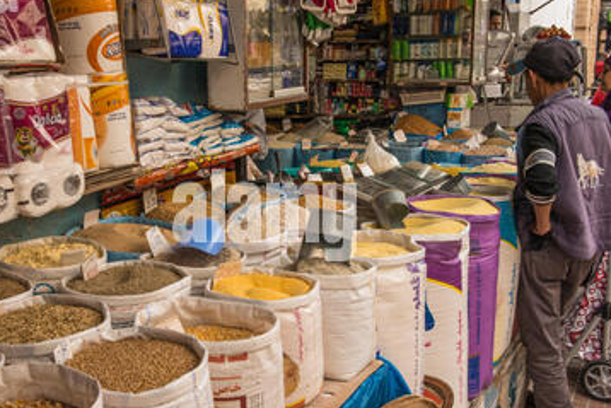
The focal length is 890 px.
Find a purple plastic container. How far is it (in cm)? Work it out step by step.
Location: (478, 289)
Edge pixels: (468, 197), (487, 386)
Apparent size = √((487 − 468)² + (386 − 197)²) = 190 px
Actual size ≈ 74.8 cm
Distance = focal length × actual size / apparent size = 890 × 74.8 / 190 = 350.4 cm
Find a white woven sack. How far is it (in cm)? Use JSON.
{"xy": [38, 386], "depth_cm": 190.6}
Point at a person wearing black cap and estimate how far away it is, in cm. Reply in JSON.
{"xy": [562, 222], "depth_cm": 376.9}
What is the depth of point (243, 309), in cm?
228.4
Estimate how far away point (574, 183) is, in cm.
368.6
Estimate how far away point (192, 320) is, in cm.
235.0
